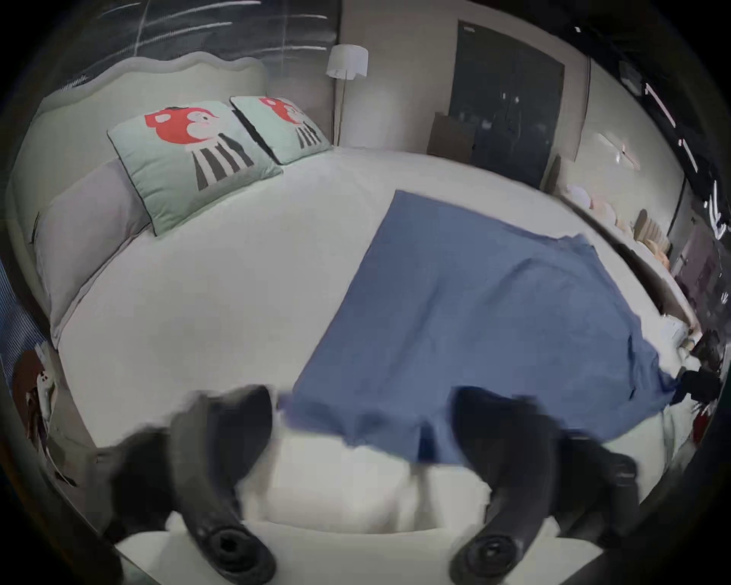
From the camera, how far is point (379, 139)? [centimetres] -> 218.7 centimetres
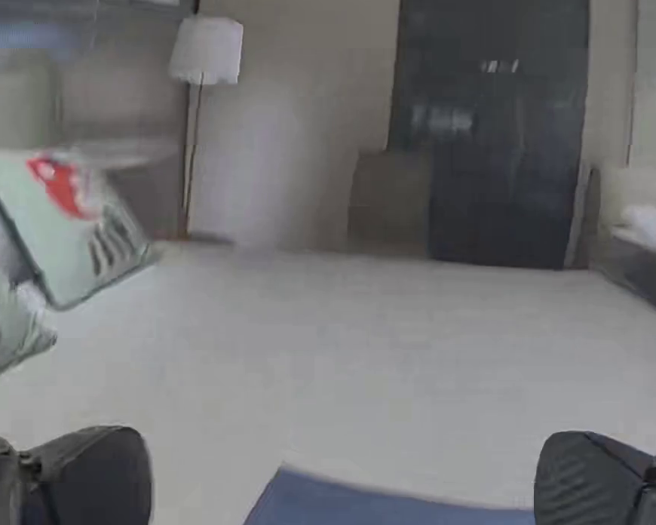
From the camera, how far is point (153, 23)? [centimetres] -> 202.6 centimetres
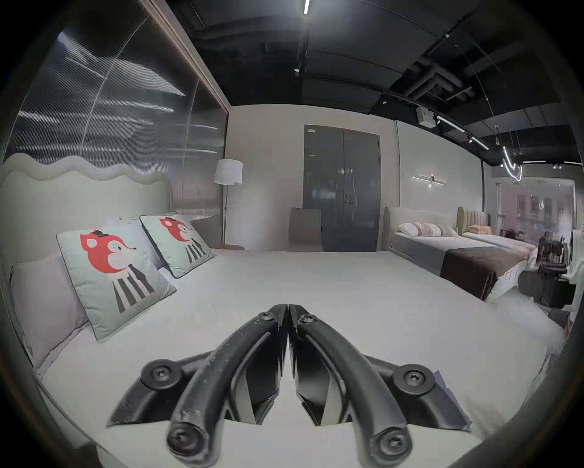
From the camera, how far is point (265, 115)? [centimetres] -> 260.2 centimetres
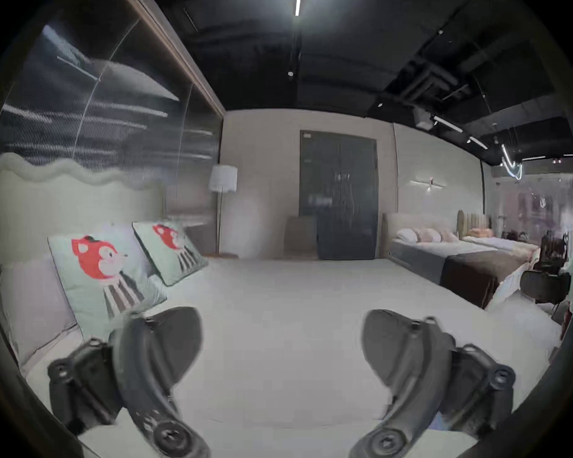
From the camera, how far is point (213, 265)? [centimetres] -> 114.1 centimetres
